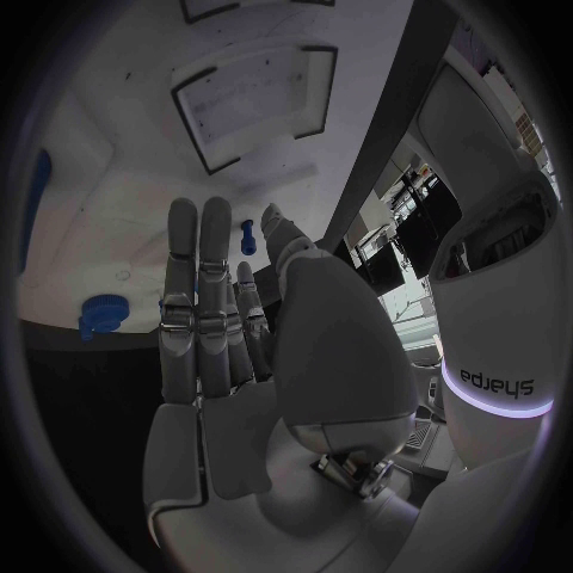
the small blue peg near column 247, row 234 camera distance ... 13.4 cm
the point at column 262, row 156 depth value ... 9.5 cm
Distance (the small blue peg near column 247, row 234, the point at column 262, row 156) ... 5.5 cm
